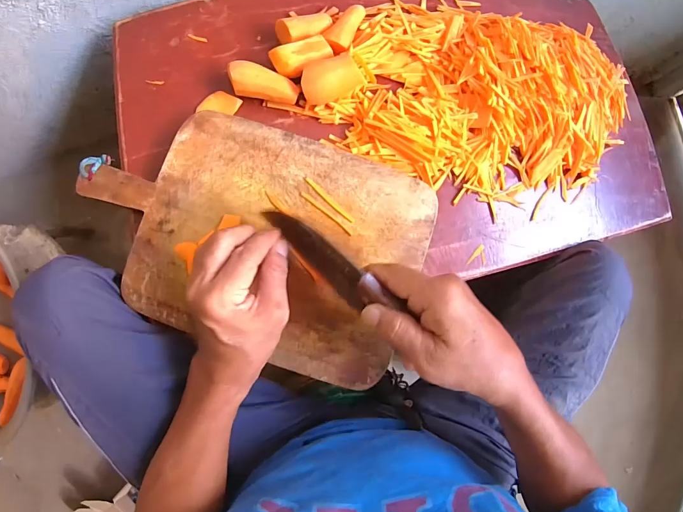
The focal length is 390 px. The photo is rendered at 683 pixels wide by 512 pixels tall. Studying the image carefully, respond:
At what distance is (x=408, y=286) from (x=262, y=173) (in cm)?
20.1

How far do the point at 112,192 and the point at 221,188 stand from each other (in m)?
0.12

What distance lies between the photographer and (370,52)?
428 mm

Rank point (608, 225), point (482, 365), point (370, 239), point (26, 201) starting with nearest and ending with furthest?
point (482, 365) < point (370, 239) < point (608, 225) < point (26, 201)

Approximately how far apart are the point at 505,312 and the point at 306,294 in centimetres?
26.6

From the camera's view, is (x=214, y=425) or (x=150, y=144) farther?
(x=150, y=144)

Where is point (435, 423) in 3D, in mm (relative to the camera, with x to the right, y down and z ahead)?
(115, 195, 424)

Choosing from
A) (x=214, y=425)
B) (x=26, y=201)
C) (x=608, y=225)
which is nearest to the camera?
(x=214, y=425)

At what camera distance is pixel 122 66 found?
404mm

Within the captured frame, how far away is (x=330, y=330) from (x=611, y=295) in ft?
1.17

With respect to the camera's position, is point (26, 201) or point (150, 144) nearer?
point (150, 144)

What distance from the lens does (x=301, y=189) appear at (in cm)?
40.0

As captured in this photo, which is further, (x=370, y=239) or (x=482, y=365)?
(x=370, y=239)

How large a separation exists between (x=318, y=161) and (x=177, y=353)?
248mm

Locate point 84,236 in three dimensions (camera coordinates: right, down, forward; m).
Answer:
(-0.560, -0.049, 0.728)

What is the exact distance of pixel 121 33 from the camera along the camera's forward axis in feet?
1.33

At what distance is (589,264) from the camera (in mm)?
430

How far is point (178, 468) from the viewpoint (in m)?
0.30

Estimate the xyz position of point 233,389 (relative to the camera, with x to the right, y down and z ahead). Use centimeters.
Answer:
(-9.3, 11.7, 31.9)

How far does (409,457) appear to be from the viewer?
12.62 inches

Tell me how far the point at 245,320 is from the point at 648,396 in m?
1.39

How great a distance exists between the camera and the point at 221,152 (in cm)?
39.1

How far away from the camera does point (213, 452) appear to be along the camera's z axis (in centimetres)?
31.6
